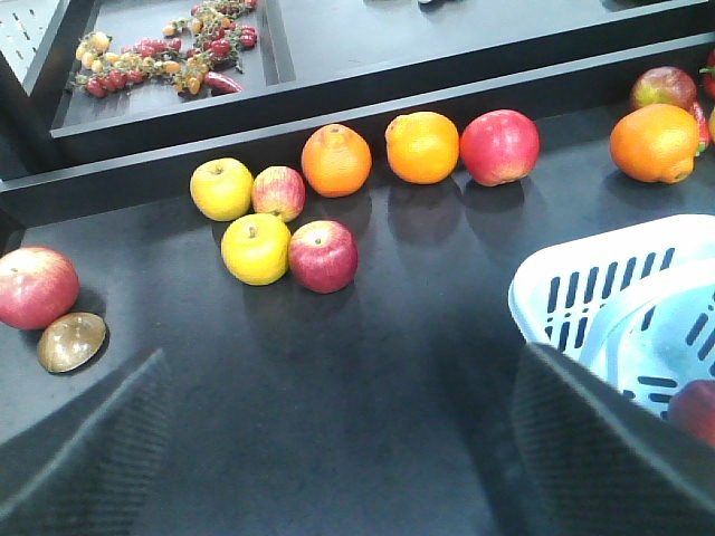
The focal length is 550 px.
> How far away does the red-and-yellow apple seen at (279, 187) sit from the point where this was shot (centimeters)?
67.8
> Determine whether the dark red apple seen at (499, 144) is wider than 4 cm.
Yes
